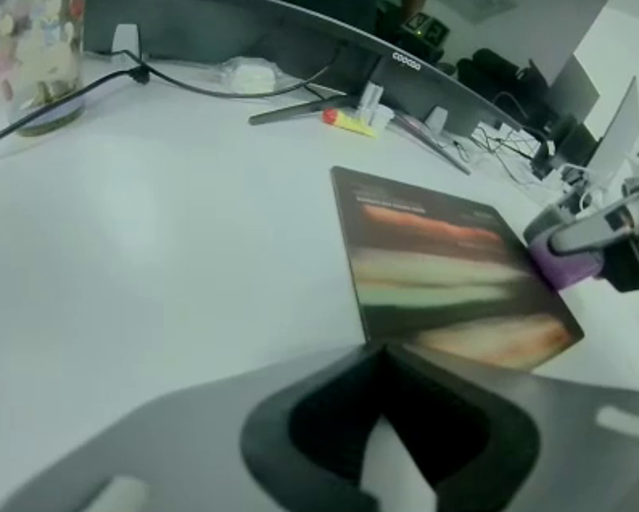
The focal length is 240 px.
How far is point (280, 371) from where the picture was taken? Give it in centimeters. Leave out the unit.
10.7
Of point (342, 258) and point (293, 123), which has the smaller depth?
point (342, 258)
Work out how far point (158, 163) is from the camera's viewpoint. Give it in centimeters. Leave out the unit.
16.0
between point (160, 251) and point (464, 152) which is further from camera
point (464, 152)
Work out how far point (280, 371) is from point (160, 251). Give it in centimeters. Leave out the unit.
8.5
